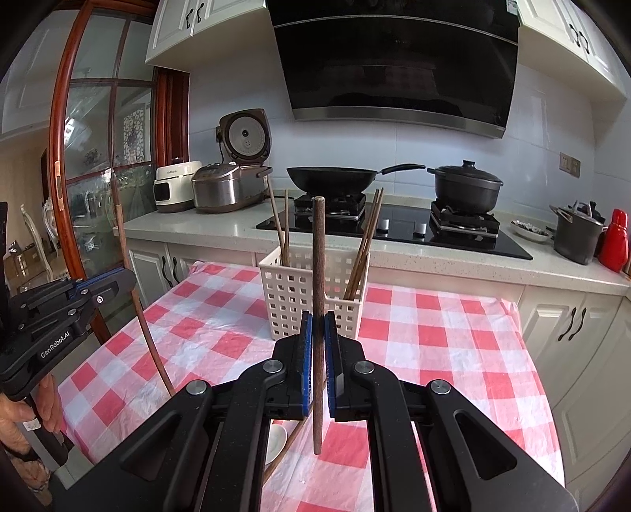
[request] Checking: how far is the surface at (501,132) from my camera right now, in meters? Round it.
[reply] Its depth is about 0.68 meters.
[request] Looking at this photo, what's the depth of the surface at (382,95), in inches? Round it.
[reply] Around 30 inches.
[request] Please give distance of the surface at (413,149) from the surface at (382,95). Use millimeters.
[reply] Estimated: 285 millimeters.
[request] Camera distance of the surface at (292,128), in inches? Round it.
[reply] Roughly 41 inches.
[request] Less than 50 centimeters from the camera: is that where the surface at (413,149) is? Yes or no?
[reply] No.
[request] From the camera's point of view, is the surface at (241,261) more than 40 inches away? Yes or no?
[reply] No.
